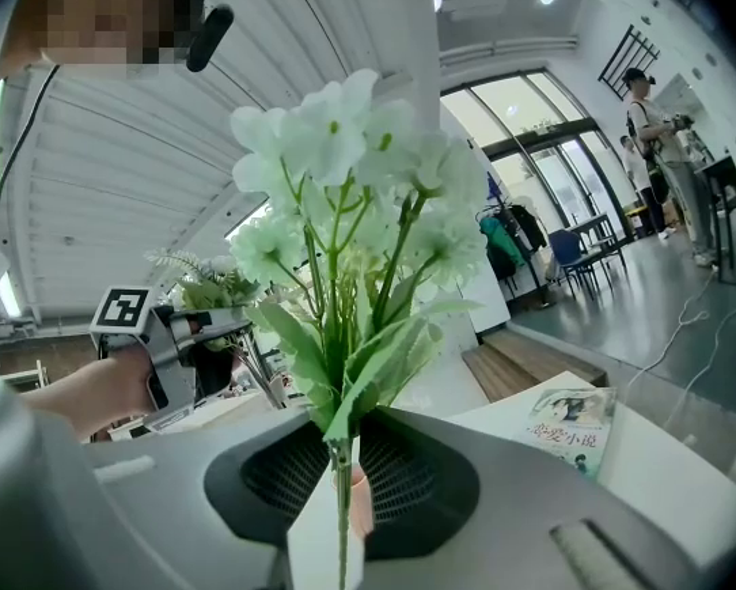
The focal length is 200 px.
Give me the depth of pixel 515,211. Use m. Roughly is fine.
The camera is 2.5 meters from pixel 515,211.
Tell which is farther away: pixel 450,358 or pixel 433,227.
I think pixel 450,358.
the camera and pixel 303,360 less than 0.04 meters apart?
Nope
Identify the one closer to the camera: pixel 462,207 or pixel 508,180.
It looks like pixel 462,207 is nearer.
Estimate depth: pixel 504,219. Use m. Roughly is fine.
It's roughly 2.6 meters from the lens.
